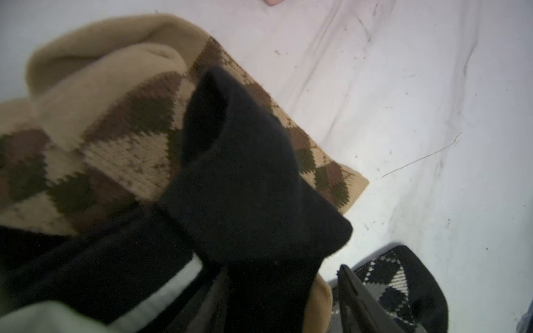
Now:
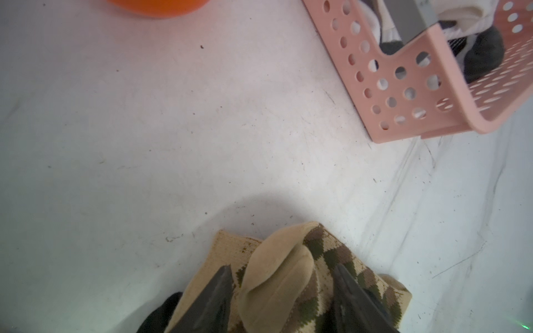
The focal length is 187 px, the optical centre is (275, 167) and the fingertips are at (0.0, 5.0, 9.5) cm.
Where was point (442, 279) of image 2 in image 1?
[398, 178]
